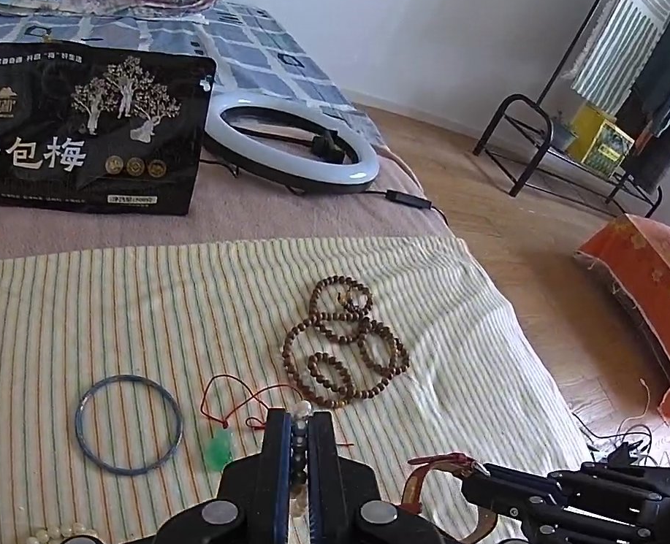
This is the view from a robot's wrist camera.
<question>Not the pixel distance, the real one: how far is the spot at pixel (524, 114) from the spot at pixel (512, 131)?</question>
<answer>7.8 inches.</answer>
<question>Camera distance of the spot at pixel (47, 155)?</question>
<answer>13.1 inches.</answer>
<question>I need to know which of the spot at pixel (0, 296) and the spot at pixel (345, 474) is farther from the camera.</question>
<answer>The spot at pixel (0, 296).</answer>
